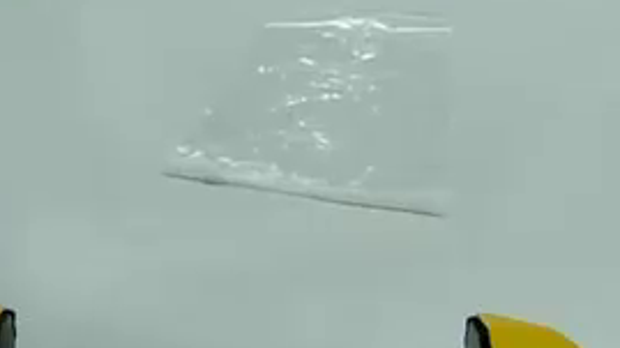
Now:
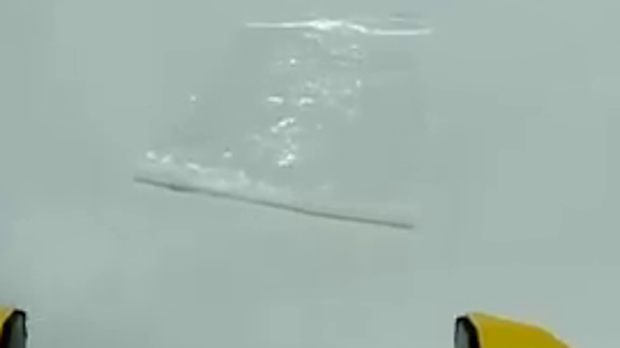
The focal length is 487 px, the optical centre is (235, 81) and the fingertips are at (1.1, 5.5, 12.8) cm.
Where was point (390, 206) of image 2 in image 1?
[417, 193]
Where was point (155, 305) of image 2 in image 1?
[182, 299]
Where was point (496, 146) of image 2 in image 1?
[516, 138]
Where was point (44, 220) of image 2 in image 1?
[65, 220]
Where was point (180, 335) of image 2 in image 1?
[208, 327]
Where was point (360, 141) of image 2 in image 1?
[385, 135]
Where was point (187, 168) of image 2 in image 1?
[218, 162]
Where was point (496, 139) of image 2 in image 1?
[516, 131]
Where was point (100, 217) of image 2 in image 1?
[125, 214]
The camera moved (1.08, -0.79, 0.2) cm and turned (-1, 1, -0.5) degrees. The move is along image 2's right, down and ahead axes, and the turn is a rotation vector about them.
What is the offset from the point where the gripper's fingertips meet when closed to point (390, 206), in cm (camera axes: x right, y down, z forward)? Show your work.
In image 1: (417, 193)
Lens distortion: too large to triangulate
Depth by eye ≈ 25.3 cm
Right of the camera ≈ 8.5 cm
Down from the camera ≈ 6.9 cm
Offset = (right, down, depth) − fingertips = (8.5, 6.9, 25.3) − (1.1, 5.5, 12.8) = (7.4, 1.4, 12.5) cm
If I closed now, would that point be between the fingertips? no
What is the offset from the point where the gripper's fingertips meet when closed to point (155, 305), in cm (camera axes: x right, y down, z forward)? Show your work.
In image 1: (182, 299)
Lens distortion: too large to triangulate
Depth by eye ≈ 22.2 cm
Right of the camera ≈ -4.0 cm
Down from the camera ≈ 11.1 cm
Offset = (right, down, depth) − fingertips = (-4.0, 11.1, 22.2) − (1.1, 5.5, 12.8) = (-5.1, 5.6, 9.4) cm
If I closed now, would that point be between the fingertips? no
